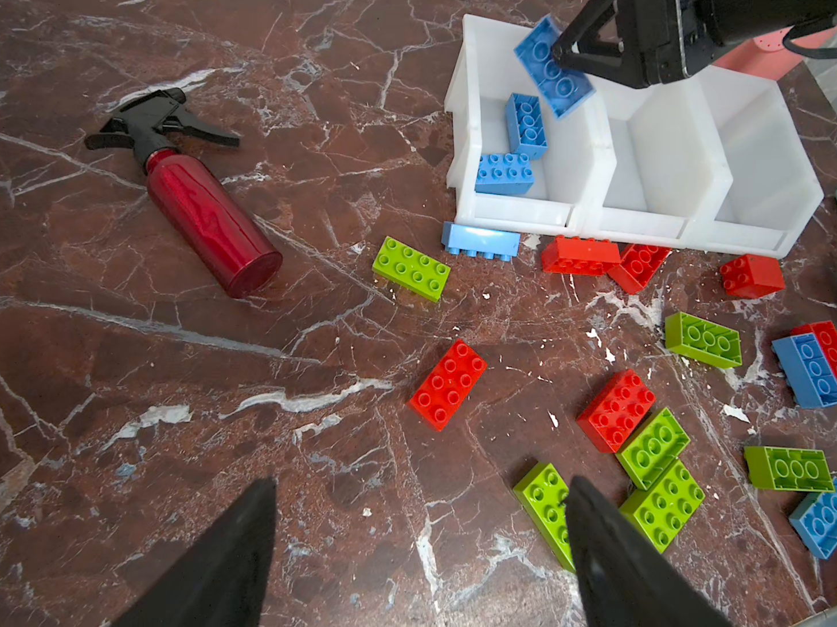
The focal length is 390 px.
Operator: From the camera's view, is my hand to the right of the red studded plastic brick at <439, 396>? (yes/no)
Robot: no
Operator: If the red studded plastic brick at <439, 396> were slid to the lime green studded plastic brick at <401, 265>, which way would it move in the image, down or up?
Robot: up
Operator: Looking across the image horizontally, which side of the gripper fingers is the lime green studded plastic brick at <401, 265> on?
Robot: left
